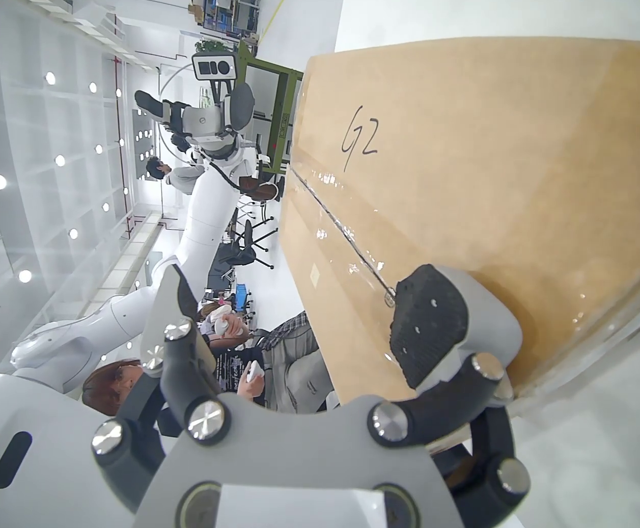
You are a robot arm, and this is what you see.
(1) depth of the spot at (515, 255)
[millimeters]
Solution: 102 millimeters.
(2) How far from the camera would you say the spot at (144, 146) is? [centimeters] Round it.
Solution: 546 centimeters.
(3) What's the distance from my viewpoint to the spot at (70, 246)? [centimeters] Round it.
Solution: 462 centimeters.
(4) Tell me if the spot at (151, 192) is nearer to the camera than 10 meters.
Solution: Yes.
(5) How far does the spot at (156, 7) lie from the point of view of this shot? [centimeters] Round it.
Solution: 394 centimeters.
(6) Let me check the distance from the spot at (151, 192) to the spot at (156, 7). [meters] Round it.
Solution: 3.83 meters.
